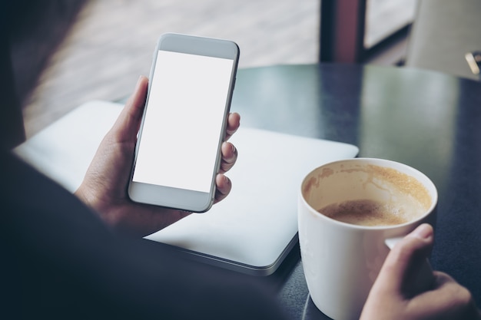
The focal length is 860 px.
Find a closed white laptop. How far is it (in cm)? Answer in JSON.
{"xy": [231, 219], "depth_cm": 67.2}
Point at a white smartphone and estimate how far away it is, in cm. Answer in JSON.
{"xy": [184, 123], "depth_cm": 69.3}
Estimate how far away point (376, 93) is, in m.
0.931
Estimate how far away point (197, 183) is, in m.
0.672
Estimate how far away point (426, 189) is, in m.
0.587
